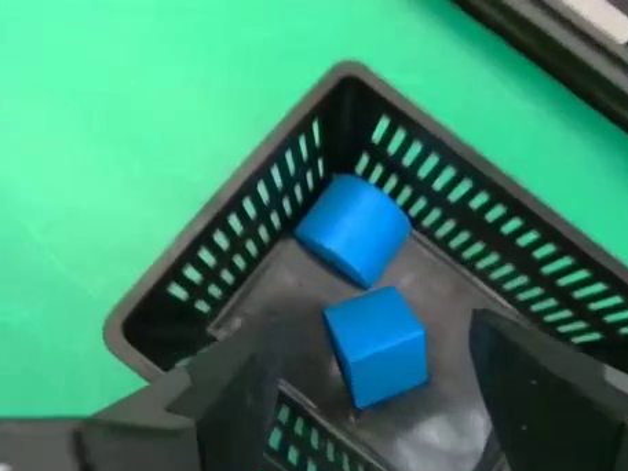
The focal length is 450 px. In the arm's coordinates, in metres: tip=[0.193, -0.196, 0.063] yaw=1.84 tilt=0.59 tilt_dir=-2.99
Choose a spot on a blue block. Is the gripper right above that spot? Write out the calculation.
Blue block: pixel (376, 329)
Spot straight below the gripper: (349, 334)
Gap right in the picture ≈ 0.010 m
Gap up in the picture ≈ 0.002 m
Picture right, in the arm's axes = (cos(yaw), sin(yaw)) = (cos(1.84), sin(1.84)) = (-0.266, 0.964)
Picture up, in the arm's axes = (-sin(yaw), cos(yaw)) = (-0.964, -0.266)
Move = gap right × picture right + gap up × picture up = 0.010 × (-0.266, 0.964) + 0.002 × (-0.964, -0.266) = (-0.005, 0.009) m
Goal = tip + move = (0.193, -0.196) + (-0.005, 0.009) = (0.188, -0.187) m
Distance to move = √((-0.005)² + 0.009²) = 0.010 m
Lined up (within 0.02 m)? 0.010 < 0.02, so yes
